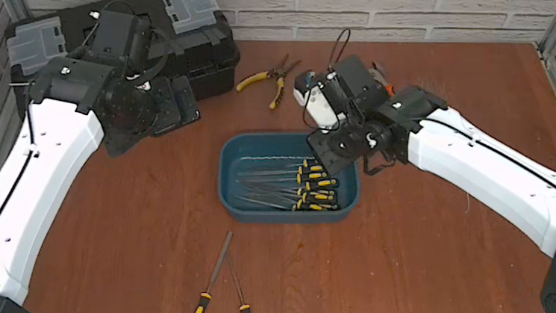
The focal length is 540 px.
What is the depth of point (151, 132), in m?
0.70
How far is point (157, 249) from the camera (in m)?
0.92
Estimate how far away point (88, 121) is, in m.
0.51
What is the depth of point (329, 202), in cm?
93.9
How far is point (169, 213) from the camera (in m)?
0.97
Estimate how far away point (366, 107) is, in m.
0.66
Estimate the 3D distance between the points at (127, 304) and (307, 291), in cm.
29.2
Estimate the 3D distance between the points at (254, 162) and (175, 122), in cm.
35.0
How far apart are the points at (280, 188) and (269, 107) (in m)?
0.19
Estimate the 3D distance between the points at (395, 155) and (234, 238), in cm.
41.5
